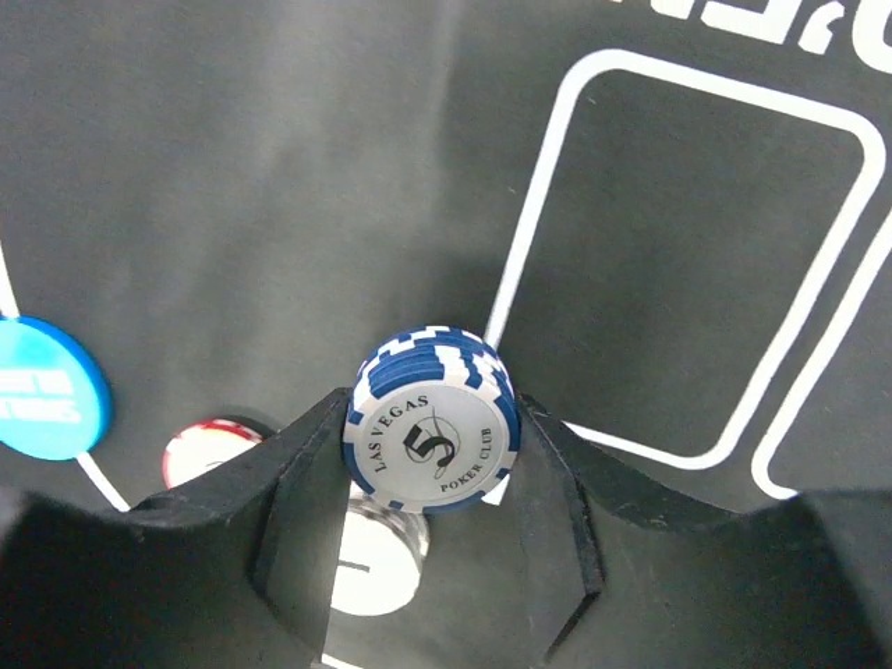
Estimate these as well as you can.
| approach-axis distance from the fingertips to the smooth blue button disc seen at (53,389) (inches) | 0.6 |
| left or right from the jaws to the smooth blue button disc seen at (53,389) | left |
